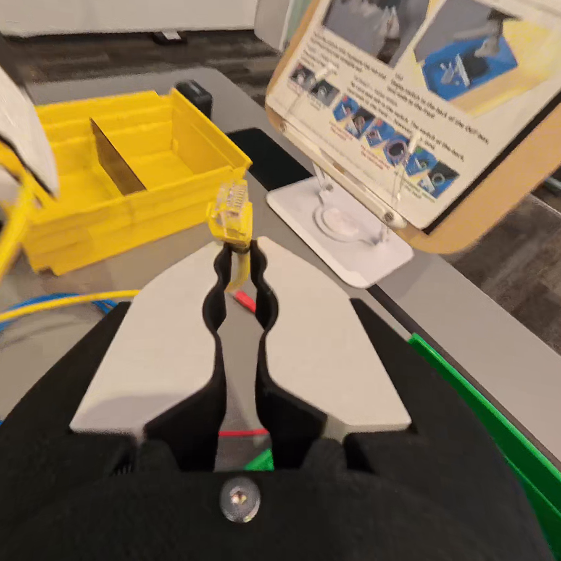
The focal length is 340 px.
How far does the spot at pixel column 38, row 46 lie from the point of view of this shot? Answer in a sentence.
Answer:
The range from the camera to the spot at pixel column 38, row 46 is 209.7 centimeters.
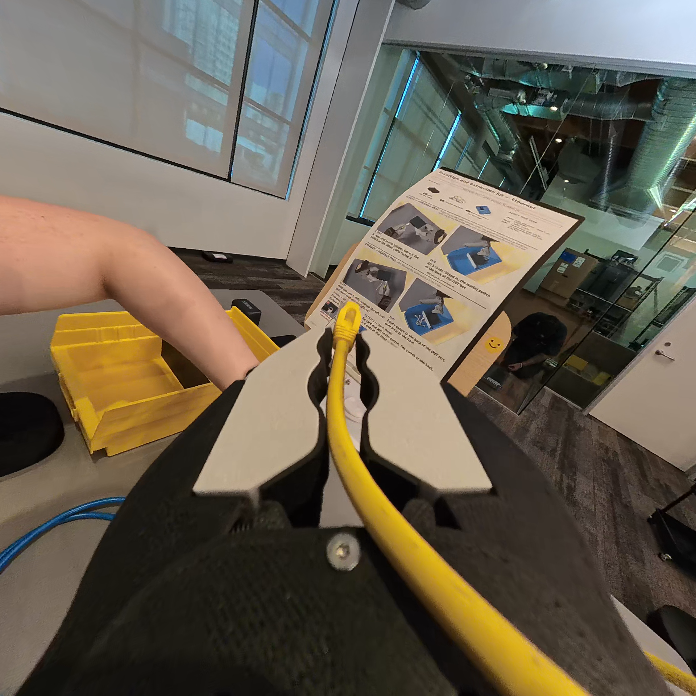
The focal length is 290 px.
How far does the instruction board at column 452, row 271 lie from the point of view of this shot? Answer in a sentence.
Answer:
The range from the camera to the instruction board at column 452, row 271 is 48.6 centimeters.
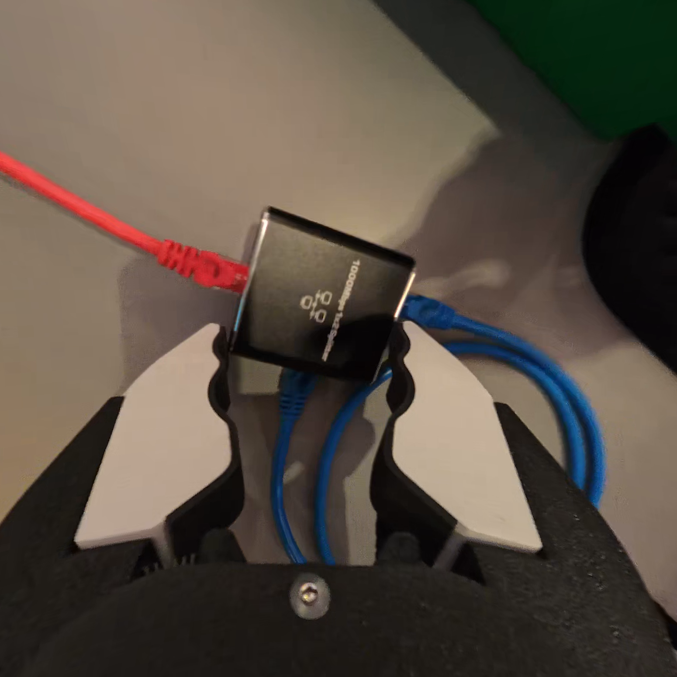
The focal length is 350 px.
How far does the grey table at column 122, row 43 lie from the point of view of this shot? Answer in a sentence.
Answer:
The range from the camera to the grey table at column 122, row 43 is 13.3 centimeters.
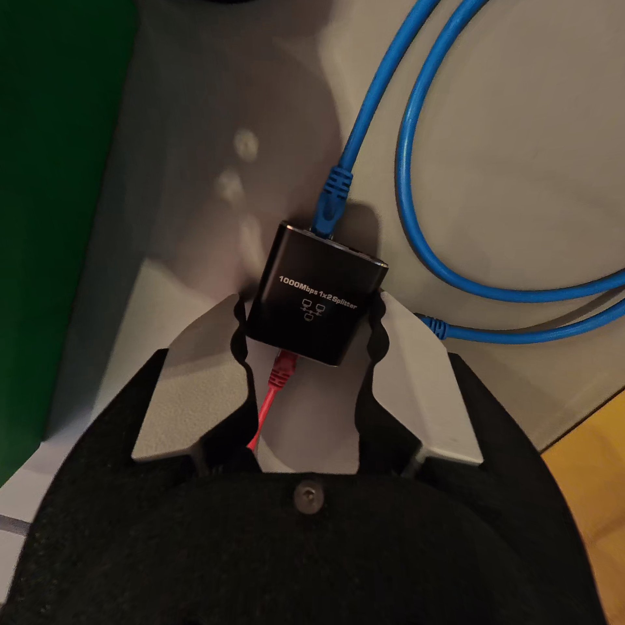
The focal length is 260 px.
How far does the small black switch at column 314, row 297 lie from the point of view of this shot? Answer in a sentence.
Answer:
The range from the camera to the small black switch at column 314, row 297 is 12.2 centimeters.
